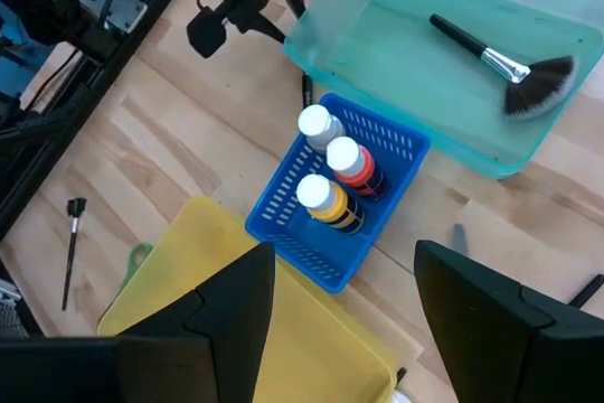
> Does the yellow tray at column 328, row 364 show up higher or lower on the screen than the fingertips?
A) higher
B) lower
B
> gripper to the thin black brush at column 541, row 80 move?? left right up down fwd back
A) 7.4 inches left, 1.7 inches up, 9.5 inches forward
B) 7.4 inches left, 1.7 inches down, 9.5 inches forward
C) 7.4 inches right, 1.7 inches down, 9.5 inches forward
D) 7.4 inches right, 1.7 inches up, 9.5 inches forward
D
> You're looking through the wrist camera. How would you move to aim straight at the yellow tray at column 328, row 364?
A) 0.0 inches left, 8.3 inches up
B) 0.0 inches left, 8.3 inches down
B
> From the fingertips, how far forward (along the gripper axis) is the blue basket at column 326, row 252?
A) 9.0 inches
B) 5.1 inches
A
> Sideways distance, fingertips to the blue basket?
0.1 inches left.
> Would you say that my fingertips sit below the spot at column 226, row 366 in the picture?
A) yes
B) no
B
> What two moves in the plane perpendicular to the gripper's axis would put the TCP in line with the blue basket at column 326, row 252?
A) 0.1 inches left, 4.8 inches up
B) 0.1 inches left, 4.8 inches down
B
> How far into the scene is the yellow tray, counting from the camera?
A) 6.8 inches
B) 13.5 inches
B
